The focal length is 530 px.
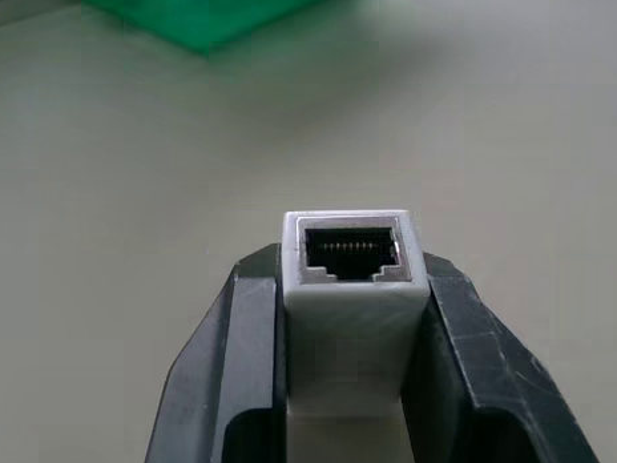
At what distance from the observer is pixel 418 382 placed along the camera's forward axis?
0.076m

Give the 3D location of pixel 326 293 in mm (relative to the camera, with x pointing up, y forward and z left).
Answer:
(-8, 72, -2)

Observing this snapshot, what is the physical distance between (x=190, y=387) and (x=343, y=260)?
3.2 centimetres

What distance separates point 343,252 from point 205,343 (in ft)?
0.088

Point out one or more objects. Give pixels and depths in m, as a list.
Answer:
- white coupler [350,268]: 0.083 m

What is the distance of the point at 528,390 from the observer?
62 millimetres

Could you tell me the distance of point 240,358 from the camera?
0.063 m

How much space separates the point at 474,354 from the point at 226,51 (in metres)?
0.168

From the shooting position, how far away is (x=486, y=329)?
2.69 inches

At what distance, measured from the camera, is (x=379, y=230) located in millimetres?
80

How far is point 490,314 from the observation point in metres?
0.071

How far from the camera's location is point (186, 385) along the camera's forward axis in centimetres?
6.2

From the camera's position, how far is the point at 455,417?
6.2cm

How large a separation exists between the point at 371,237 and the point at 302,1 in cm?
17.7

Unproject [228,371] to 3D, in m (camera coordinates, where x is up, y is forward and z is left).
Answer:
(-0.017, 0.062, 0.010)
